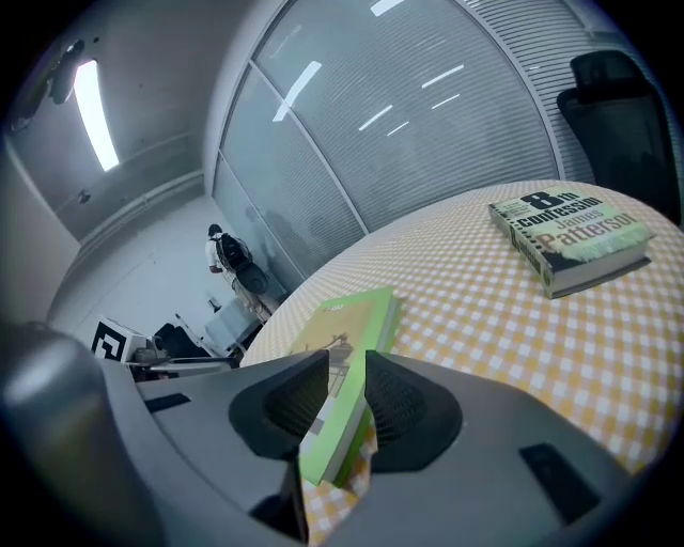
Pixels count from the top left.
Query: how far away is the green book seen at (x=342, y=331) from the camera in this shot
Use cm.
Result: 21
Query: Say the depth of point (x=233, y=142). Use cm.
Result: 117
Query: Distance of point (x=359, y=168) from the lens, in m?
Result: 0.81
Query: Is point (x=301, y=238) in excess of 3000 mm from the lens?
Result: No
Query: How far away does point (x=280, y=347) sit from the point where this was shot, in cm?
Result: 32
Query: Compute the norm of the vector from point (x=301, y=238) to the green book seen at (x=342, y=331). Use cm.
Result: 137
